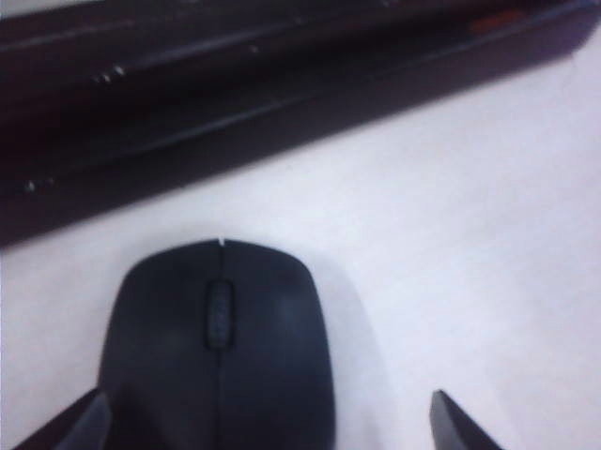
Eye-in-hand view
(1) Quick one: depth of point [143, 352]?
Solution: approximately 3.8 inches
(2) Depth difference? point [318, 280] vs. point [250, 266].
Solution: approximately 1.2 inches
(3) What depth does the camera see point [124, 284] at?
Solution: approximately 4.4 inches
